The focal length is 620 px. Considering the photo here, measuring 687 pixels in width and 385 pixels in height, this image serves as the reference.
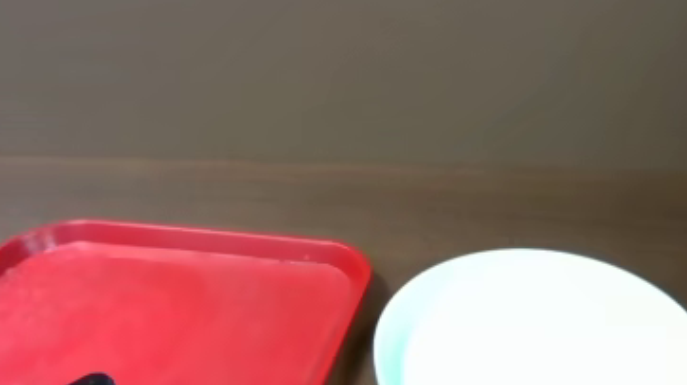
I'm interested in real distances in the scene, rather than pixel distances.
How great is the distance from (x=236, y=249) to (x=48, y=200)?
231 mm

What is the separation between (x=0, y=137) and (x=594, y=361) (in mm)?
680

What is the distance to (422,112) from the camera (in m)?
0.61

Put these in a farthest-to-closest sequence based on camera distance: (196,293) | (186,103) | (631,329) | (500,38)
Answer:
(186,103) → (500,38) → (196,293) → (631,329)

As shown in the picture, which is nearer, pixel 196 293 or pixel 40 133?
pixel 196 293

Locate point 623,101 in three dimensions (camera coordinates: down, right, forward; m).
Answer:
(-0.087, 0.267, 0.557)

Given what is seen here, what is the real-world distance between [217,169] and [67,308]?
236mm

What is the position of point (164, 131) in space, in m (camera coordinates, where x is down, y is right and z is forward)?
(-0.066, -0.191, 0.691)

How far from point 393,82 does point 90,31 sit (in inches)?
12.37

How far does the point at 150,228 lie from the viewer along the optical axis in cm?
51.2

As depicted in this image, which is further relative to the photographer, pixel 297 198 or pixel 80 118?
pixel 80 118

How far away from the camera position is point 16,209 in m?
0.60

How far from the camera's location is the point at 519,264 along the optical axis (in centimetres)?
39.9

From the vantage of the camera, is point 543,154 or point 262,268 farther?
point 543,154

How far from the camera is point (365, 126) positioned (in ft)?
2.07

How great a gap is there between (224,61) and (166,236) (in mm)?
210

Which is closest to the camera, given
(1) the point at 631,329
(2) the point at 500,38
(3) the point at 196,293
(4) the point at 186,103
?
(1) the point at 631,329

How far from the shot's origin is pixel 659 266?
1.415ft

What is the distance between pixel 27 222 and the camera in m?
0.57

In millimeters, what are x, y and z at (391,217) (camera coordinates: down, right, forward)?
(21, 43, 533)

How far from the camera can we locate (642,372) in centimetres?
32.7

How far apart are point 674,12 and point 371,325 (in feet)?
1.26

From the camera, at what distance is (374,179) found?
0.60m
